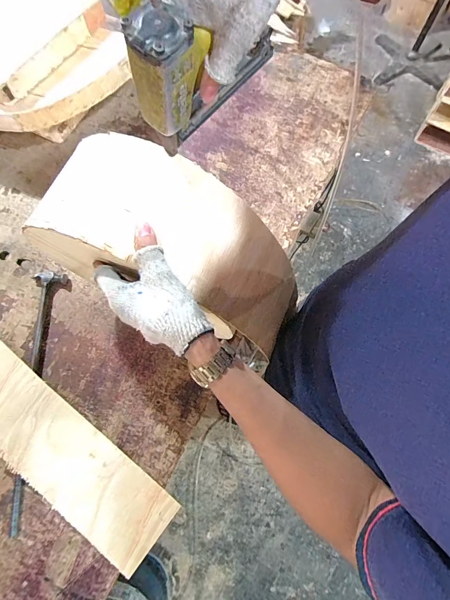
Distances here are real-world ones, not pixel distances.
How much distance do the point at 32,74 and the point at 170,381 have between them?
0.644 metres

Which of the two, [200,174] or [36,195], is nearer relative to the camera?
[200,174]

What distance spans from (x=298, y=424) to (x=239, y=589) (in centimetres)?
119.4

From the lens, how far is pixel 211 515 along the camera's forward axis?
118.7 cm

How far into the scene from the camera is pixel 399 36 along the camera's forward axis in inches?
65.40

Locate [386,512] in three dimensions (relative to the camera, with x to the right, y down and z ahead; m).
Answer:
(0.140, 0.185, 0.277)

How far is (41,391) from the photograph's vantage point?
1.913 feet

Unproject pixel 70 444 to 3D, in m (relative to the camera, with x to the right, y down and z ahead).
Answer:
(-0.272, 0.255, 0.560)

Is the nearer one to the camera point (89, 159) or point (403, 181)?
point (89, 159)

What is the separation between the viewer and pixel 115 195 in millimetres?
348

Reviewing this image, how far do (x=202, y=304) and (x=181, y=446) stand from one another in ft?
1.129

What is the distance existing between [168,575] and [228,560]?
214 mm

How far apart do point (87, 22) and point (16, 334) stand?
2.128 ft

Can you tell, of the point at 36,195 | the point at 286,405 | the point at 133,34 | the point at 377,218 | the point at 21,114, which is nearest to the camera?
the point at 133,34

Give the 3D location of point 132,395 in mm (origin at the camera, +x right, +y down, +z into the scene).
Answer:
(-175, 181, 601)

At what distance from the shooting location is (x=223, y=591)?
44.14 inches

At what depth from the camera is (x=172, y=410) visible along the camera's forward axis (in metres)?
0.596

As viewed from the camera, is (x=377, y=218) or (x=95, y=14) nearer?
(x=95, y=14)

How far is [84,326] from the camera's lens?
2.087 feet

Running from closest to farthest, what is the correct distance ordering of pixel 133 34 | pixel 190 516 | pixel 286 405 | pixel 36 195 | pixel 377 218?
pixel 133 34 → pixel 286 405 → pixel 36 195 → pixel 190 516 → pixel 377 218

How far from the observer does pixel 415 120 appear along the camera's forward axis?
1589 mm

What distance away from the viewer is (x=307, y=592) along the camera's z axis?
1130 mm

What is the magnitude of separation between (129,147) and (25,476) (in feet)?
1.838
